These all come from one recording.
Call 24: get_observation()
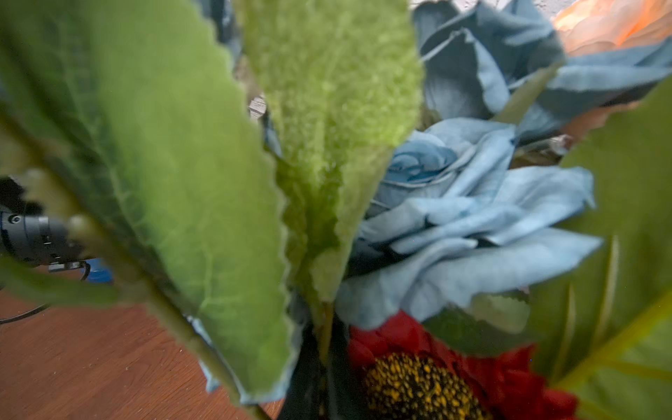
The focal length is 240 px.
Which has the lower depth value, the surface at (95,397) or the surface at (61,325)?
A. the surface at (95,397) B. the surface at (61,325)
A
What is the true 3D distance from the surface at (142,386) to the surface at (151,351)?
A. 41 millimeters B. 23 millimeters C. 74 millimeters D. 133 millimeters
A
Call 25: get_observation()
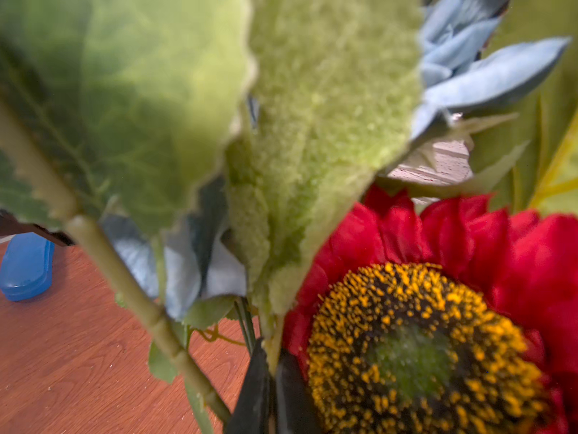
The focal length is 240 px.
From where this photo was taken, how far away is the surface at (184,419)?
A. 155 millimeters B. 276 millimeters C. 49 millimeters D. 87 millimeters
B
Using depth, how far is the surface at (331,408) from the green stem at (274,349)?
24 millimeters.
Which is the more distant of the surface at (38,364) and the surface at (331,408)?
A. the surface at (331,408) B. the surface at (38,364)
B
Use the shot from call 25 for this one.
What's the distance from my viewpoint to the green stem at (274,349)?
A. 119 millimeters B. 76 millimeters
B
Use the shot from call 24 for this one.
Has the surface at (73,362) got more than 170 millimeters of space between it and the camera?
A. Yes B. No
A
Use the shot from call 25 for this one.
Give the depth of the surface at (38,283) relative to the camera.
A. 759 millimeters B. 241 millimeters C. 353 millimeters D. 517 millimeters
C
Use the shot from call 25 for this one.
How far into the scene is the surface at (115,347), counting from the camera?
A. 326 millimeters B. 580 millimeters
A
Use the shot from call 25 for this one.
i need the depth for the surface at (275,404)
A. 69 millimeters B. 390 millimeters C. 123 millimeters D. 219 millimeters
A
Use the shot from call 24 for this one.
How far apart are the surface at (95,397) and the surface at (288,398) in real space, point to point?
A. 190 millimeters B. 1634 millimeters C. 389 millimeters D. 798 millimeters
C
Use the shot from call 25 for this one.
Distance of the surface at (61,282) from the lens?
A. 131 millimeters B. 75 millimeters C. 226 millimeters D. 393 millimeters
D
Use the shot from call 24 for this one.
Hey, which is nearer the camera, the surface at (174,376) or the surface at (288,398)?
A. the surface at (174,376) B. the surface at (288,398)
B
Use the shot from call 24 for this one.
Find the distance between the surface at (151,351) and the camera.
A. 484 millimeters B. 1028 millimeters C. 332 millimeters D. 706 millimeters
C
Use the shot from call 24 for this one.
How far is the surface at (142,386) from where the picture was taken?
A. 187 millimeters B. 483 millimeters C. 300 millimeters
C
